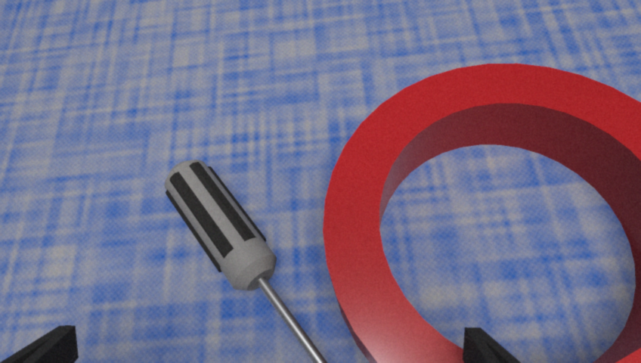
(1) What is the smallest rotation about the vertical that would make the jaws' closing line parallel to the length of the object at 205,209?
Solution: ~52°
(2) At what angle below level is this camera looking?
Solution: ~62°
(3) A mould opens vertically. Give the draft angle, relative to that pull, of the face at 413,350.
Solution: ~90°
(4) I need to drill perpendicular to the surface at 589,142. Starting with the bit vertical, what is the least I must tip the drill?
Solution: ~90°
